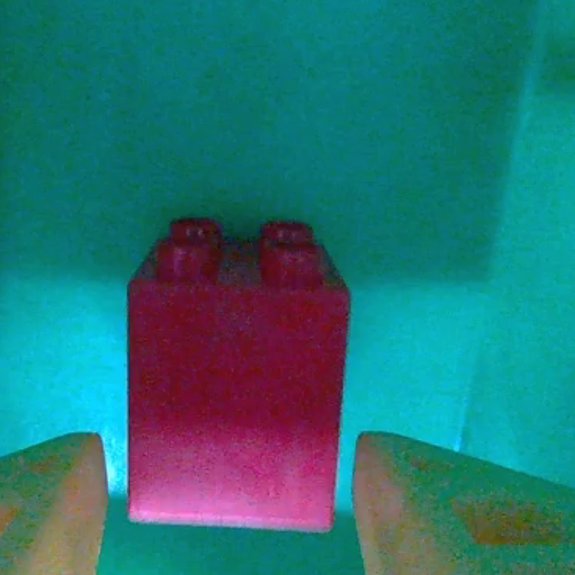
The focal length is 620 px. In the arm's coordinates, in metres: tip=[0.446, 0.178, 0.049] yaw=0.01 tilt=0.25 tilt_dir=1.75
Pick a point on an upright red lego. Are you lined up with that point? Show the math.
Upright red lego: at (240, 379)
Going straight down, the gripper lands at: (229, 464)
Error right in the image ~ 0.002 m
Error up in the image ~ 0.015 m
Image right, in the arm's axes = (cos(yaw), sin(yaw)) = (cos(0.01), sin(0.01)) = (1.000, 0.010)
Image up, in the arm's axes = (-sin(yaw), cos(yaw)) = (-0.010, 1.000)
Move = error right * image right + error up * image up = 0.002 * (1.000, 0.010) + 0.015 * (-0.010, 1.000) = (0.002, 0.015) m
Goal = tip + move = (0.446, 0.178) + (0.002, 0.015) = (0.448, 0.193) m
Distance to move = sqrt(0.002**2 + 0.015**2) = 0.015 m
Lined up (within 0.02 m)? 0.015 < 0.02, so yes
